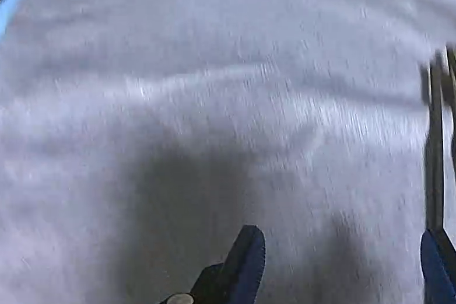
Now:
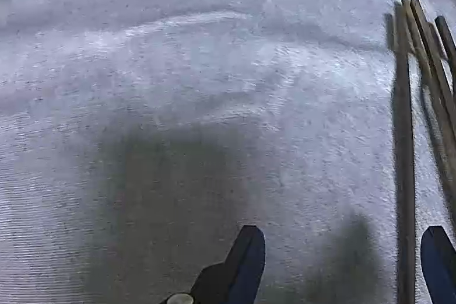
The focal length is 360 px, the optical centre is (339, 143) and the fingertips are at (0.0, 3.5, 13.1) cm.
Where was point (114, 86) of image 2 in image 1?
[158, 137]
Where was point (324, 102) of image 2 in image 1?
[353, 156]
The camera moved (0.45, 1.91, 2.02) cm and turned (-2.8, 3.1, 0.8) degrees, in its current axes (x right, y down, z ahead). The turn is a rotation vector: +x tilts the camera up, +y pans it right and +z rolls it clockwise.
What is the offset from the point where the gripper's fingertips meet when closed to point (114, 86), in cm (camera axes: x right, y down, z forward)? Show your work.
Same point in image 1: (158, 137)
Lens distortion: too large to triangulate
Depth by eye ≈ 16.5 cm
Right of the camera ≈ -12.2 cm
Down from the camera ≈ -3.1 cm
Offset = (right, down, depth) - fingertips = (-12.2, -3.1, 16.5) - (0.0, 3.5, 13.1) = (-12.2, -6.6, 3.4) cm
Between the fingers? no
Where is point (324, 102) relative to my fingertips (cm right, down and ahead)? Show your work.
Same point in image 1: (353, 156)
Lens distortion: small
With the camera's turn undone = (353, 156) rotated by (2.8, -3.1, -0.8) degrees = (334, 138)
Parallax in y = 138 - 102 = 36 px
Pixels from centre = 138 - 143 = -5 px
Depth = (focal length × move down - pixels from centre × move ahead) / parallax = (360 × 1.91 - (-5) × 2.02) / 36 = (687.6 - (-10.1)) / 36 = 697.7 / 36 = 19.4 cm
Right of the camera = (x - centre x) × depth / focal length = (324 - 339) × 19.4 / 360 = -0.8 cm
Down from the camera = (y - centre y) × depth / focal length = (102 - 143) × 19.4 / 360 = -2.2 cm
Offset = (right, down, depth) - fingertips = (-0.8, -2.2, 19.4) - (0.0, 3.5, 13.1) = (-0.8, -5.7, 6.3) cm
Between the fingers? no
